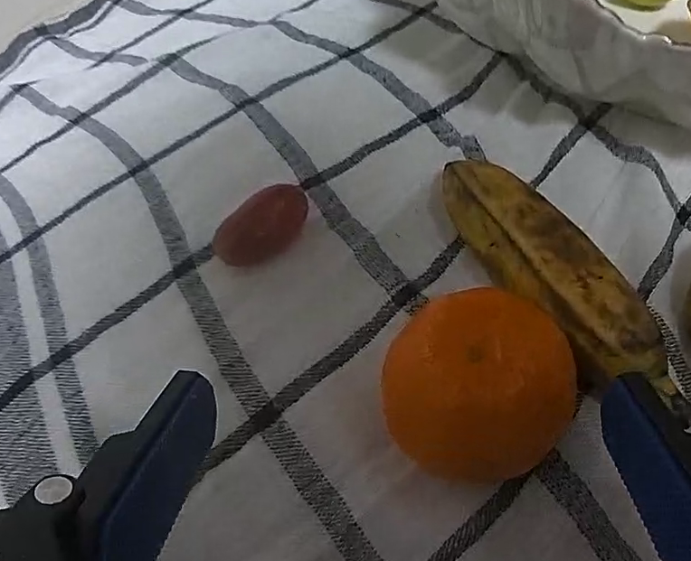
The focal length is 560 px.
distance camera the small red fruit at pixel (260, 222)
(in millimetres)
173 mm
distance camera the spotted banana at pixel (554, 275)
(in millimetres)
134 mm
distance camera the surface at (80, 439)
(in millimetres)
151 mm
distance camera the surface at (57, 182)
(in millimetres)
221 mm
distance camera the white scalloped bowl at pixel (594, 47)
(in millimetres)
146 mm
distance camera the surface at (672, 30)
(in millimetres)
221 mm
